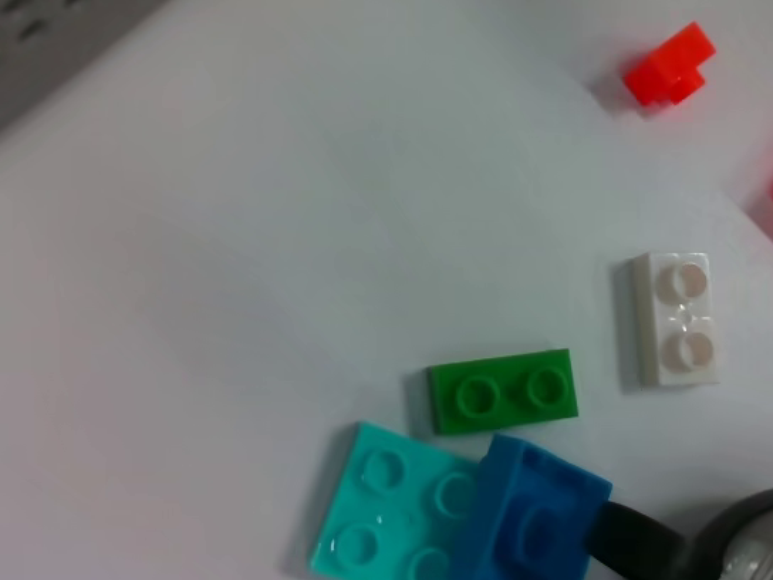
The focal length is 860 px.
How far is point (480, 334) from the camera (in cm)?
20.0
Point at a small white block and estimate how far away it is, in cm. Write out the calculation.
Location: (671, 280)
Opposite edges: (670, 253), (681, 385)
Span in the image = sqrt((681 - 670)^2 + (385 - 253)^2) = 132 px
Actual span: about 3.1 cm
Depth = focal length * actual span / span in the image = 860 * 3.1 / 132 = 20.2 cm
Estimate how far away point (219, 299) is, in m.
0.189
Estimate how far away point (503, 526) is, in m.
0.181
